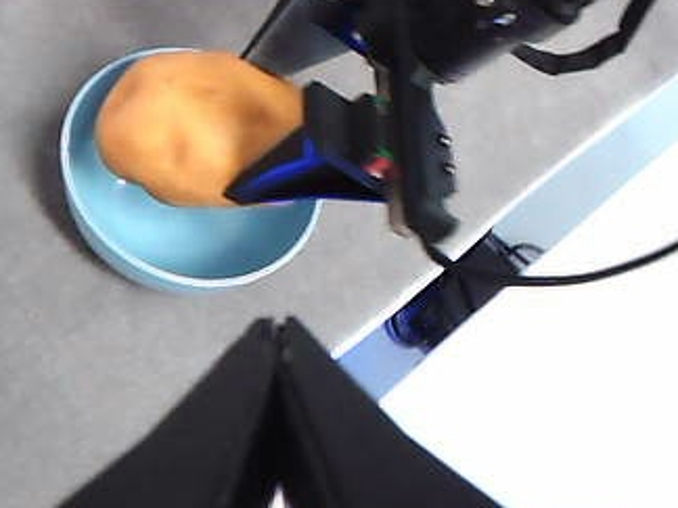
Check if the surface at column 628, row 251 is closer to camera than the potato at column 191, row 128.
Answer:
no
I'd like the distance from the camera to the surface at column 442, row 471. Report lengths in cm.
Answer:
9.1
Order the bowl at column 195, row 251 and the surface at column 672, row 471 by distance to the camera: which is closest?
Answer:
bowl at column 195, row 251
Compute the depth of the surface at column 645, row 182 in camera coordinates. Report lengths in cm.
Answer:
60.5
Please compare the surface at column 331, row 149 and the surface at column 400, row 456 and say which is nearer to the camera.
Answer:
surface at column 400, row 456
